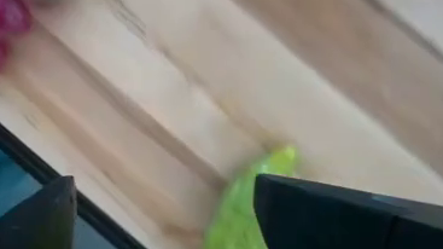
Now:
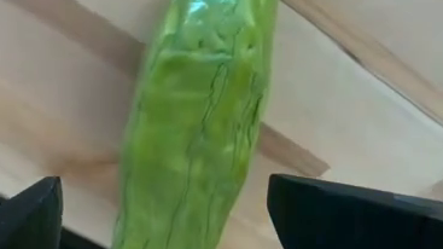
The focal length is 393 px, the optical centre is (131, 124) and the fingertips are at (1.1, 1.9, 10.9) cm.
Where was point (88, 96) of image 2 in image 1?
[194, 198]
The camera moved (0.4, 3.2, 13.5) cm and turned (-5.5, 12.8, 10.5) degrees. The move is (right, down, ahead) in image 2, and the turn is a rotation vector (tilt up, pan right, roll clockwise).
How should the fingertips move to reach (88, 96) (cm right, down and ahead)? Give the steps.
In image 1: (194, 198)
Lens distortion: small
Corrected for the turn = (194, 198) rotated by (5.5, -12.8, -10.5) degrees = (115, 154)
Disparity in y = 154 - 96 = 58 px
Pixels from centre = 154 - 124 = 30 px
Depth = (focal length × move down - pixels from centre × move ahead) / disparity = (393 × 3.2 - 30 × 13.5) / 58 = (1257.6 - 405) / 58 = 852.6 / 58 = 14.7 cm
Right of the camera = (x - centre x) × depth / focal length = (88 - 131) × 14.7 / 393 = -1.6 cm
Down from the camera = (y - centre y) × depth / focal length = (96 - 124) × 14.7 / 393 = -1.0 cm
From the fingertips = (right, down, depth) - fingertips = (-1.6, -1.0, 14.7) - (1.1, 1.9, 10.9) = (-2.7, -2.9, 3.8) cm
Between the fingers? no
